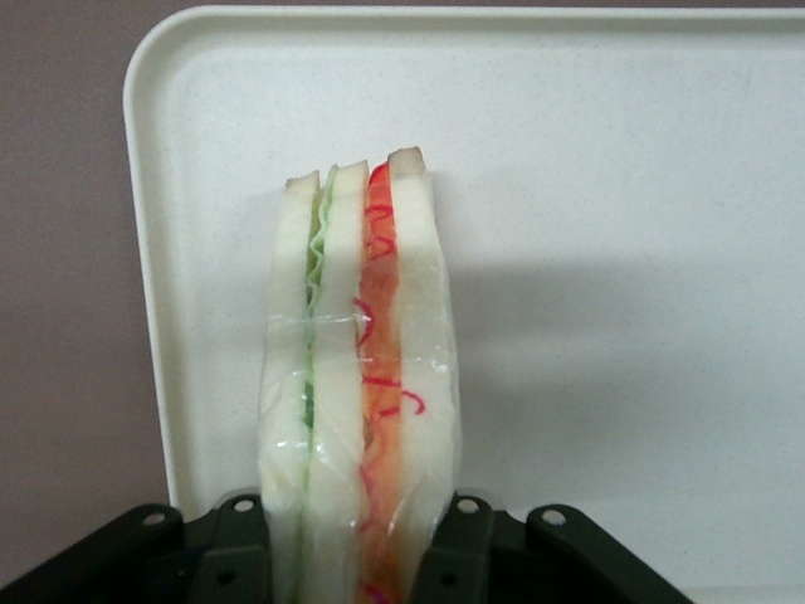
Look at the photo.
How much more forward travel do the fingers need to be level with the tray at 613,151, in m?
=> Around 0.044 m to go.
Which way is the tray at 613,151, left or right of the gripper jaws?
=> Right, judging by the image.
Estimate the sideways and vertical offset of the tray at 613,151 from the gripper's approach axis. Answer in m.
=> Go 0.093 m to the right and 0.108 m up.
